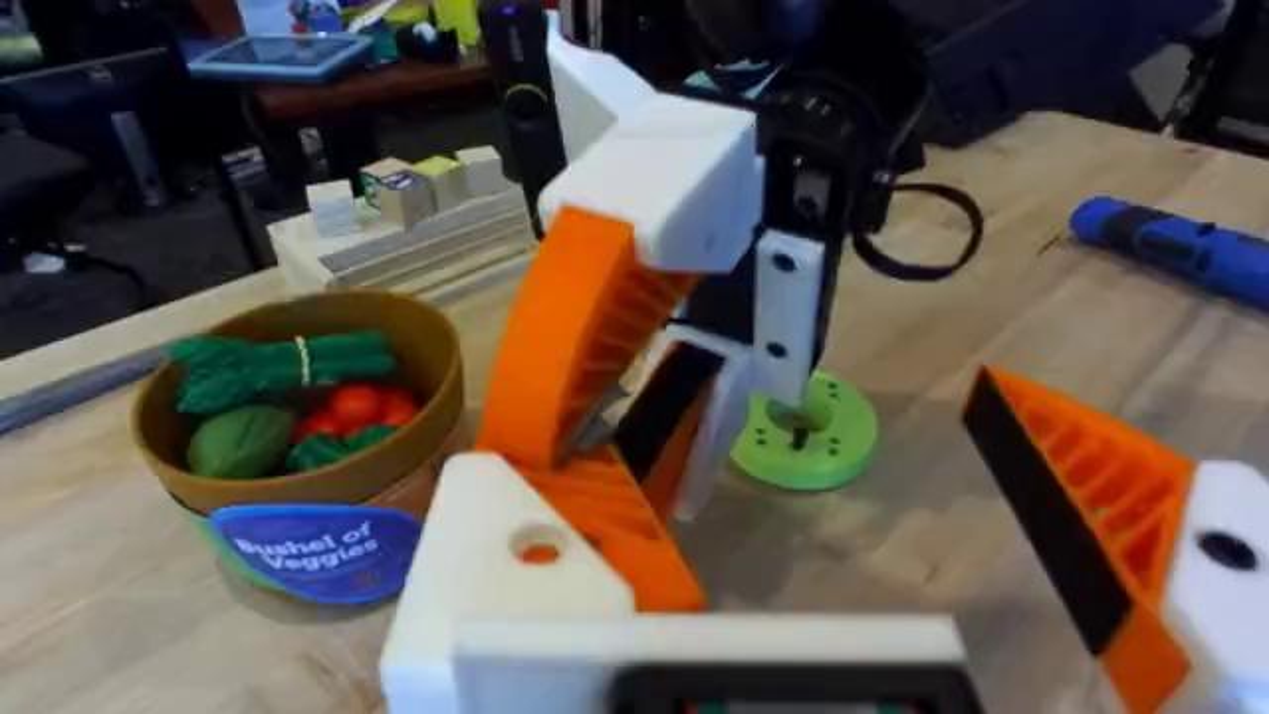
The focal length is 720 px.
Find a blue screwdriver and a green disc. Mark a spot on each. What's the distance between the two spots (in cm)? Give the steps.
Blue screwdriver: pixel (1170, 244), depth: about 54.1 cm
Green disc: pixel (804, 425), depth: about 40.8 cm
Difference across the image: about 33.2 cm
Depth difference = 54.1 - 40.8 = 13.3 cm
Straight-line distance = sqrt(difference across the image^2 + depth difference^2) = sqrt(33.2^2 + 13.3^2) = 35.8 cm
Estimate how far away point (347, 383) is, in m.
0.36
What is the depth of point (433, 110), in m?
1.62
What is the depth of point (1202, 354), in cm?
47.8
